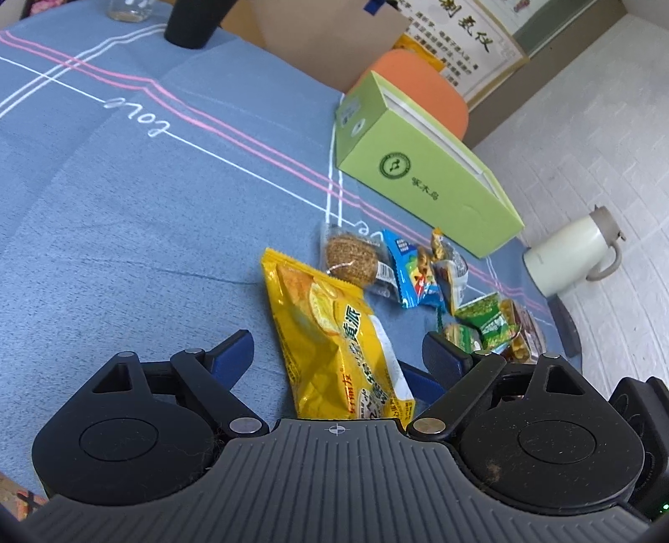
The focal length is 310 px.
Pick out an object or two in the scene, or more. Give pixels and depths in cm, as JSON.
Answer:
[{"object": "round brown cake", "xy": [350, 258], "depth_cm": 22.8}, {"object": "green box", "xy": [422, 167], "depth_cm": 33.4}, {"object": "blue cookie pack", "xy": [411, 271], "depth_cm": 25.4}, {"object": "blue-clothed counter", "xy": [126, 209], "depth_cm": 15.4}]

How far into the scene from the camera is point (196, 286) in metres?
0.16

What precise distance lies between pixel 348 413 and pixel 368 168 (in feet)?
0.90

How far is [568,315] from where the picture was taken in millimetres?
620

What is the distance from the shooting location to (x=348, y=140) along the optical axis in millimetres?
337

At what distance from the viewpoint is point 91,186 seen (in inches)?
5.61

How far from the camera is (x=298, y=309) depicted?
148mm

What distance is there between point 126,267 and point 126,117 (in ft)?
0.46

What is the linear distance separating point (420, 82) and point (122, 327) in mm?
856

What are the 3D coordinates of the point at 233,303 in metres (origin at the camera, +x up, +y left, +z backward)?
(-0.023, 0.061, -0.171)

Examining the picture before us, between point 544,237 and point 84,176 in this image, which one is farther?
point 544,237

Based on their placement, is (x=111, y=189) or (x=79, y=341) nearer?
(x=79, y=341)

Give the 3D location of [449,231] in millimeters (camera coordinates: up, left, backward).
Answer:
(44, -151, -413)

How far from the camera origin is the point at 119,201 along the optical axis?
6.01 inches

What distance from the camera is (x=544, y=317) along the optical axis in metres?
0.56

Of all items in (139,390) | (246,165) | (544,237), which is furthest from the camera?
(544,237)

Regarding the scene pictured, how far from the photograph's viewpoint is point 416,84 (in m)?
0.72

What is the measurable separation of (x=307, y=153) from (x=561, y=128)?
102.0 centimetres
